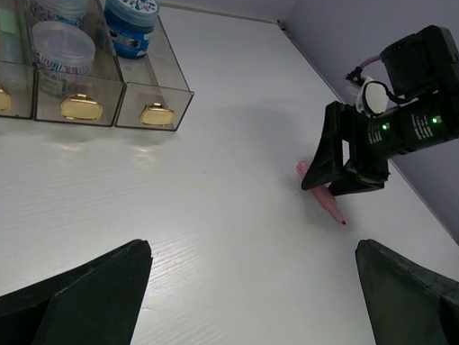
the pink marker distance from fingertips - 15 inches.
